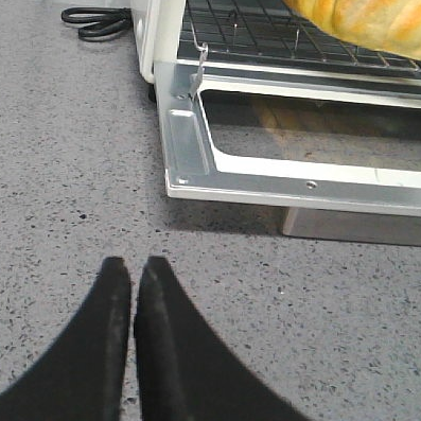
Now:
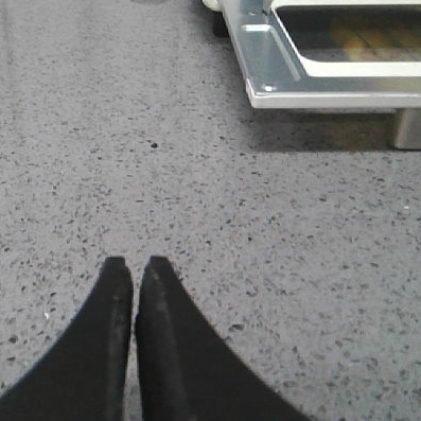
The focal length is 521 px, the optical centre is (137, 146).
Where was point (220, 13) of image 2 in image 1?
[154, 86]
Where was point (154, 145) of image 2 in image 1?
[82, 216]
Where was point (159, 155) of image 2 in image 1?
[86, 227]
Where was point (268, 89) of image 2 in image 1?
[182, 182]
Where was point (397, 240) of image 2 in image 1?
[269, 323]
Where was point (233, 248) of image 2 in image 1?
hidden
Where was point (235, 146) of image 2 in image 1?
[153, 222]
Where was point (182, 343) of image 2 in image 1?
on the gripper
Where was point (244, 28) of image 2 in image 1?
[171, 112]
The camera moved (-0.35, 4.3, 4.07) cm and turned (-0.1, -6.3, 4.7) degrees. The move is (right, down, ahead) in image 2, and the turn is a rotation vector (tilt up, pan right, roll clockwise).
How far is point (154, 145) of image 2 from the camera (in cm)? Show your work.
Match in image 1: (82, 216)
Lens distortion: small
Corrected for the turn = (82, 216) rotated by (0.1, 6.3, -4.7) degrees = (145, 217)
Parallax in y = 217 − 145 = 72 px
Pixels from centre = 217 − 146 = 71 px
Depth = (focal length × move down − pixels from centre × move ahead) ÷ parallax = (521 × 4.3 − 71 × 4.07) ÷ 72 = (2240.3 − 288.97) ÷ 72 = 1951.33 ÷ 72 = 27.1 cm
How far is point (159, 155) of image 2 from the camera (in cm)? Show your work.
Match in image 1: (86, 227)
Lens distortion: small
Corrected for the turn = (86, 227) rotated by (0.1, 6.3, -4.7) degrees = (150, 227)
Parallax in y = 227 − 155 = 72 px
Pixels from centre = 227 − 146 = 81 px
Depth = (focal length × move down − pixels from centre × move ahead) ÷ parallax = (521 × 4.3 − 81 × 4.07) ÷ 72 = (2240.3 − 329.67) ÷ 72 = 1910.63 ÷ 72 = 26.5 cm
